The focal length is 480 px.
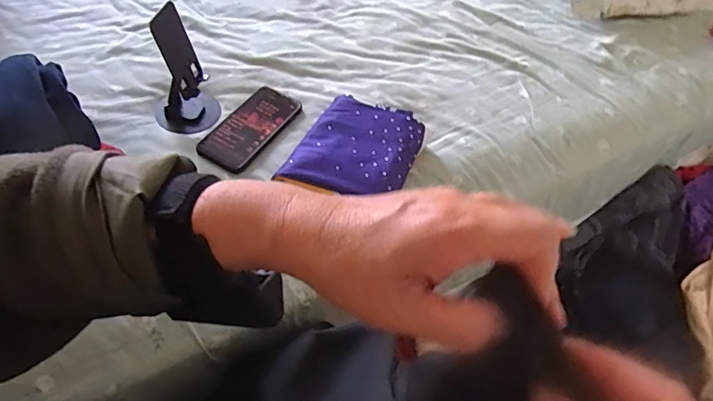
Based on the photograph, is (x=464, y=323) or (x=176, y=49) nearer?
(x=464, y=323)

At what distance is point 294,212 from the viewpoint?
9.35 inches

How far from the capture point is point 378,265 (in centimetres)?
21.3

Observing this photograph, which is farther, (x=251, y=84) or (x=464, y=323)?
(x=251, y=84)

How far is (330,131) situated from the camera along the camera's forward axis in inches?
26.92

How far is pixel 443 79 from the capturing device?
835 millimetres

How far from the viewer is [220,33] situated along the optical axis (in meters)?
0.846

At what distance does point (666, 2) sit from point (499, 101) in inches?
20.33

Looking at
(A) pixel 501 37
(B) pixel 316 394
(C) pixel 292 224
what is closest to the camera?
(C) pixel 292 224

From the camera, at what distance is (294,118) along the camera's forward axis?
0.721 metres

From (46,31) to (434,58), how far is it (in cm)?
67.1

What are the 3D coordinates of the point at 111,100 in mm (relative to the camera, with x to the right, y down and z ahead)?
(-362, -148, 692)

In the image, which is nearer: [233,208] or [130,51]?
[233,208]

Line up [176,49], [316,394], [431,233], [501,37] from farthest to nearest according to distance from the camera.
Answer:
[501,37] → [176,49] → [316,394] → [431,233]

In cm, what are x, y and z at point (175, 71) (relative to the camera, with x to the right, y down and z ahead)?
(-25.1, -17.9, 65.6)

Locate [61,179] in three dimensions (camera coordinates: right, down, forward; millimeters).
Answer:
(-154, -11, 243)

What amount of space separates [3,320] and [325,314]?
37.5 cm

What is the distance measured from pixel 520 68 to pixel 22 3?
89.1 centimetres

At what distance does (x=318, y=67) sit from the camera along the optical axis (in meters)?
0.815

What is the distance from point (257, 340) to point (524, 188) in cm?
44.2

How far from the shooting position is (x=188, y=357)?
51.0 centimetres

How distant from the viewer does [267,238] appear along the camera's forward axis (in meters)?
0.233

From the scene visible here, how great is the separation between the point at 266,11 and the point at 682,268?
0.898 meters
